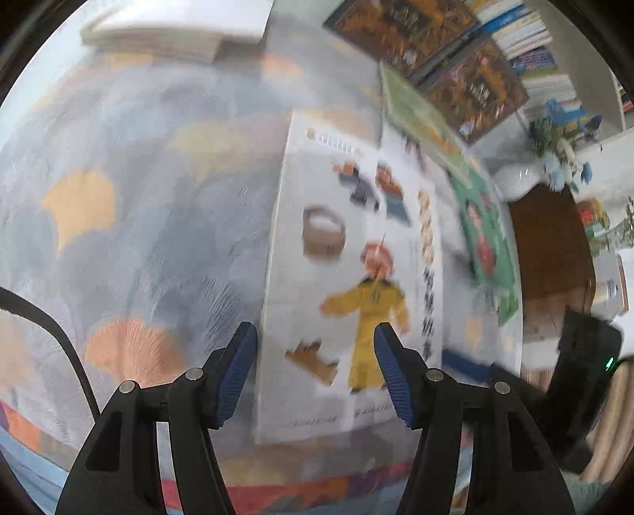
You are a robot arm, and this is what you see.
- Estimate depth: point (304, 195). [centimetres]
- around 15.5 cm
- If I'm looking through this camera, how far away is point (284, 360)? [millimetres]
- around 124 mm
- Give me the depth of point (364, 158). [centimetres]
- around 19.7 cm
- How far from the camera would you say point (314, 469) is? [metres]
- around 0.112 m
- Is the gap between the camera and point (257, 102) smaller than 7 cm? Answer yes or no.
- no
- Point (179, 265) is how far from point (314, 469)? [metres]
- around 0.143 m
